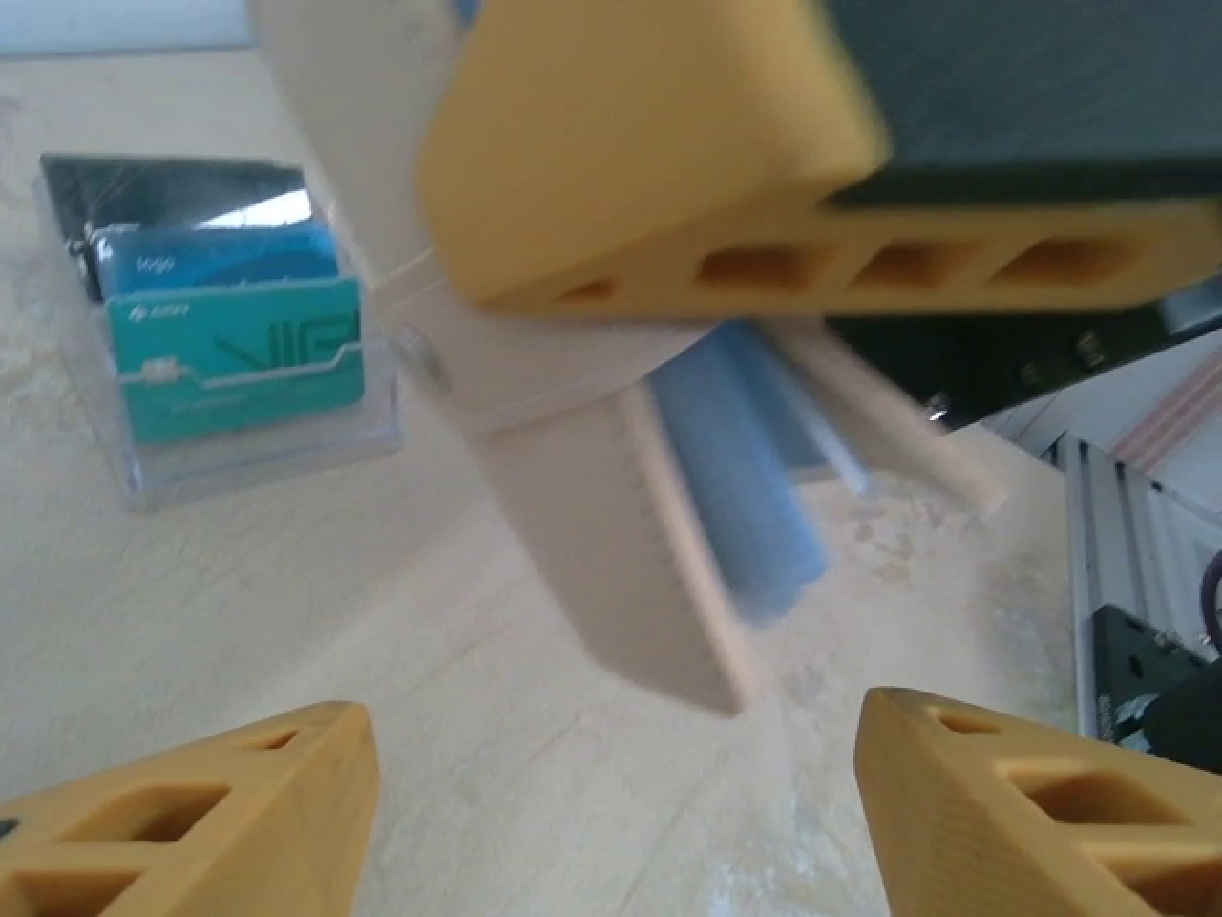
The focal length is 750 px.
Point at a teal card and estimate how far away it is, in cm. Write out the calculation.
Position in the image: (222, 358)
Endpoints: (120, 371), (357, 347)
Span in the image = sqrt((357 - 120)**2 + (371 - 347)**2) = 238 px
Physical span ~ 8.8 cm
Distance = focal length * physical span / span in the image = 750 * 8.8 / 238 = 27.7 cm
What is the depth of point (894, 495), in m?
0.431
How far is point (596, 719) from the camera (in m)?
0.262
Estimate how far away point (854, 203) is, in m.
0.044
